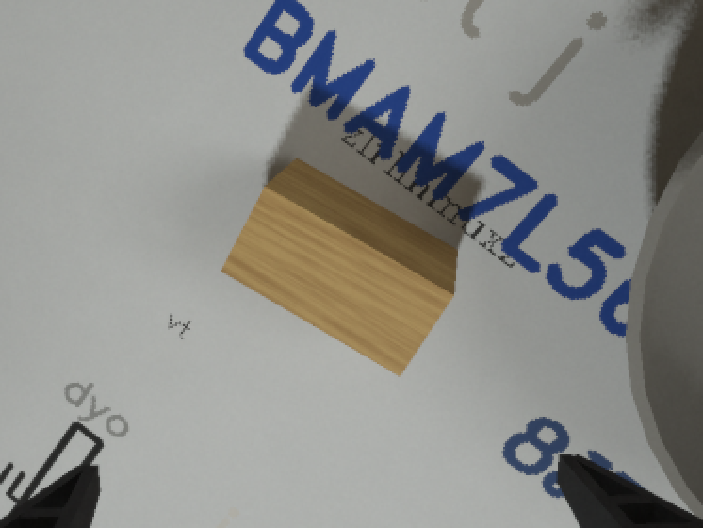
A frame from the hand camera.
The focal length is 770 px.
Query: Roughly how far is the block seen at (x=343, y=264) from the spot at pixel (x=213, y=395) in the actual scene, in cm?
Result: Best guess: 9.1 centimeters.
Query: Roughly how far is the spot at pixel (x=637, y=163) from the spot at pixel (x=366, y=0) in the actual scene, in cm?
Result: Best guess: 8.8 centimeters.
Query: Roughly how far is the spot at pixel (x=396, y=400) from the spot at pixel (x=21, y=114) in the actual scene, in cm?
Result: Best guess: 15.6 centimeters.
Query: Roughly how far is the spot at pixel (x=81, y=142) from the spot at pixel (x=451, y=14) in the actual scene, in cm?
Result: Best guess: 12.3 centimeters.
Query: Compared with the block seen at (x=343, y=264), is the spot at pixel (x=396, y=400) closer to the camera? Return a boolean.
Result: false
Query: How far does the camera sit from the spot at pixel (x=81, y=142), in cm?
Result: 24.2 centimeters, roughly.
